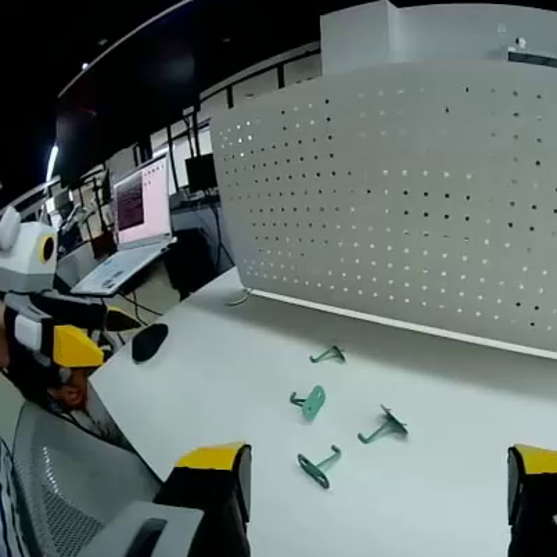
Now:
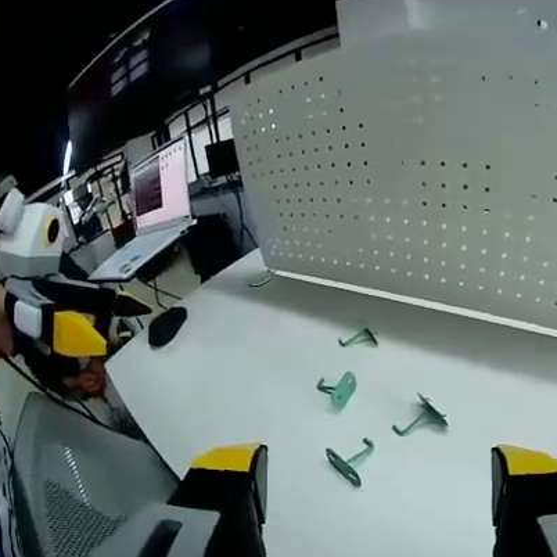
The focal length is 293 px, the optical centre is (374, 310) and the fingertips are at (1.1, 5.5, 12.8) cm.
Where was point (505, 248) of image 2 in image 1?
[463, 270]
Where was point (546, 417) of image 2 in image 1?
[503, 426]
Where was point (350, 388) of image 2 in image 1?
[319, 400]
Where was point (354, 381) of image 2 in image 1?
[323, 394]
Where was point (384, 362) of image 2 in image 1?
[351, 376]
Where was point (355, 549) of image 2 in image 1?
[325, 545]
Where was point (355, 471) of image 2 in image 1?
[324, 475]
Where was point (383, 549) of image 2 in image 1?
[351, 545]
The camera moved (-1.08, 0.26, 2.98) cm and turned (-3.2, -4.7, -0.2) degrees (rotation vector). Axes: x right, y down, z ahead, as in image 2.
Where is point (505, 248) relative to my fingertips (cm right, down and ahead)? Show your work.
In image 1: (463, 270)
Lens distortion: too large to triangulate
Estimated depth ≈ 31.7 cm
Right of the camera ≈ 15.4 cm
Down from the camera ≈ -7.4 cm
From the fingertips = (right, down, depth) − fingertips = (15.4, -7.4, 31.7) − (1.1, 5.5, 12.8) = (14.3, -12.9, 18.9) cm
Between the fingers? no
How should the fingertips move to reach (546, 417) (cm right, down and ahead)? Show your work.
In image 1: (503, 426)
Lens distortion: too large to triangulate
Estimated depth ≈ 24.8 cm
Right of the camera ≈ 17.5 cm
Down from the camera ≈ 10.9 cm
From the fingertips = (right, down, depth) − fingertips = (17.5, 10.9, 24.8) − (1.1, 5.5, 12.8) = (16.4, 5.4, 12.0) cm
Between the fingers? no
